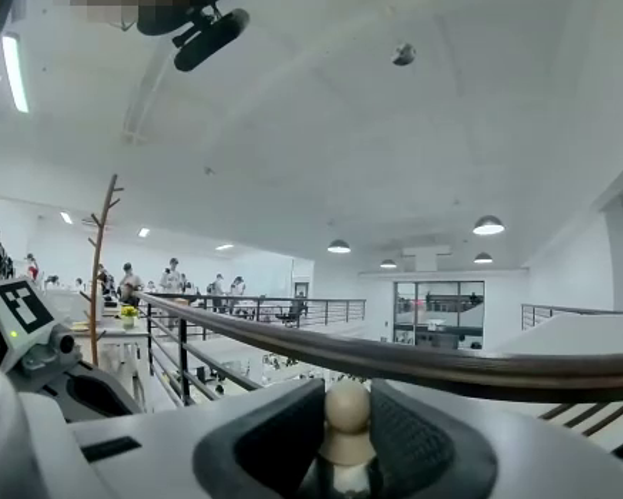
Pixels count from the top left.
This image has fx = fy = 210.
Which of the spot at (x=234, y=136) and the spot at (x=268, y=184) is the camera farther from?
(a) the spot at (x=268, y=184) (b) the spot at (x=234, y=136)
a
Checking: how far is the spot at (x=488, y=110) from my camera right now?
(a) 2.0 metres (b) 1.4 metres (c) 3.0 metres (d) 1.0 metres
a
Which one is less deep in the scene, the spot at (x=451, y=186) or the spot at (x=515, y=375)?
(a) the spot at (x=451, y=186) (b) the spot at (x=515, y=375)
b
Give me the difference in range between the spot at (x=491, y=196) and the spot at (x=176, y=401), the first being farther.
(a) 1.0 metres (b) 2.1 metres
b
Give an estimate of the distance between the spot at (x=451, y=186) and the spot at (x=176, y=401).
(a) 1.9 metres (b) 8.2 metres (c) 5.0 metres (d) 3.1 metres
c
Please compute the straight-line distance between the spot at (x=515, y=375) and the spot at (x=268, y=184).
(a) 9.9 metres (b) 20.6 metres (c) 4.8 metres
c
